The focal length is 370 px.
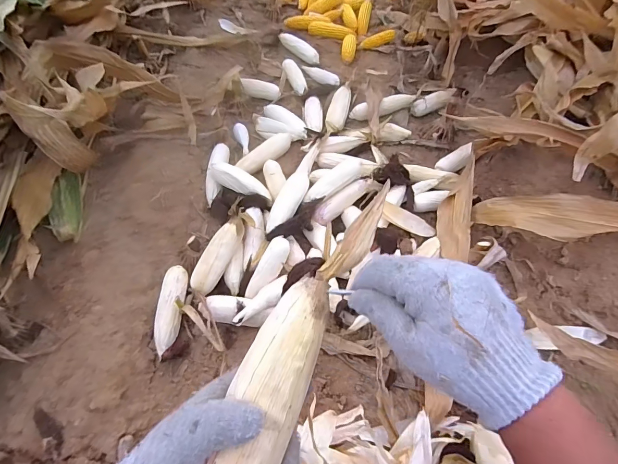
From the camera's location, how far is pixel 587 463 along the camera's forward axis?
0.218 metres

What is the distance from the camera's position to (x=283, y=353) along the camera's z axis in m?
0.279

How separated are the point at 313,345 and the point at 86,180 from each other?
1044mm

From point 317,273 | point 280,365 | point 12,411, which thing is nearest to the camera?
point 280,365

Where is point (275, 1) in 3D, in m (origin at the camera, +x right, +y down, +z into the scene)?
(-0.142, -0.977, 1.566)

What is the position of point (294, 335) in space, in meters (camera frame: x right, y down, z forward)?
(-0.011, 0.080, 0.287)

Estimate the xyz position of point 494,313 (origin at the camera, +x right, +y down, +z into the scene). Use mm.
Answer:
(131, 57, 259)

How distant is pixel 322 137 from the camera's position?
41.77 inches

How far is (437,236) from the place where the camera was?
916mm

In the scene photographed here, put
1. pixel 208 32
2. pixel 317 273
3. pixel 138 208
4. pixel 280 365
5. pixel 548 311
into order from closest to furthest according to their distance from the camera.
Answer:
pixel 280 365, pixel 317 273, pixel 548 311, pixel 138 208, pixel 208 32

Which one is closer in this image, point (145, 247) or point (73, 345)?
point (73, 345)

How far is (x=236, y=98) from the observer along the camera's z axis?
1.228m

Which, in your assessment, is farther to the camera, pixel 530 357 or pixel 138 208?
pixel 138 208

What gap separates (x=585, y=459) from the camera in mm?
219

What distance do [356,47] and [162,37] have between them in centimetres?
73.0

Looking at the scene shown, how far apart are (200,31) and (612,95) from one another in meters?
1.384

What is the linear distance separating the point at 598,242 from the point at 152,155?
1187mm

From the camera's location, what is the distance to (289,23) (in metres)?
1.519

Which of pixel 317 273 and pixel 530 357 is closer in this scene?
pixel 530 357

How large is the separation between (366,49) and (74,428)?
1.479 m

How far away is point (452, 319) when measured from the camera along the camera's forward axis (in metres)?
0.250

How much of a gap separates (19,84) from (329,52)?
0.999 meters

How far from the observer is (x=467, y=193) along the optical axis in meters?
0.954
